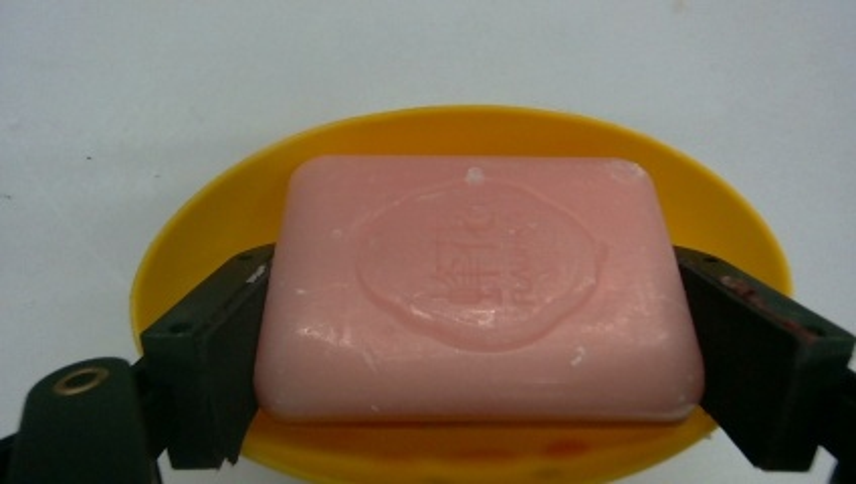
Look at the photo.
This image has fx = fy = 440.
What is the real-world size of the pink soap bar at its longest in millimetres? 71
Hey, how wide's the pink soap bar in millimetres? 46
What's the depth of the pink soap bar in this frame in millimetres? 71
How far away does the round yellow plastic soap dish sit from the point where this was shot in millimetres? 90
